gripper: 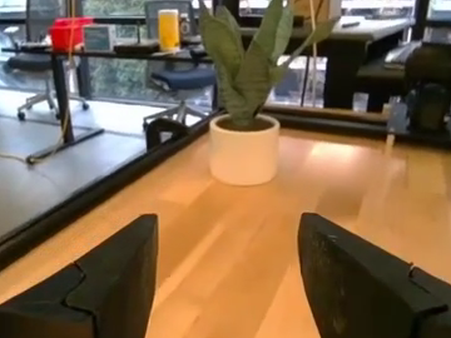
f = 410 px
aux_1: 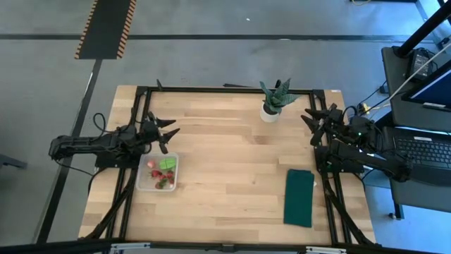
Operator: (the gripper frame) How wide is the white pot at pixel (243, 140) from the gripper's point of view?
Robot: 9.3 cm
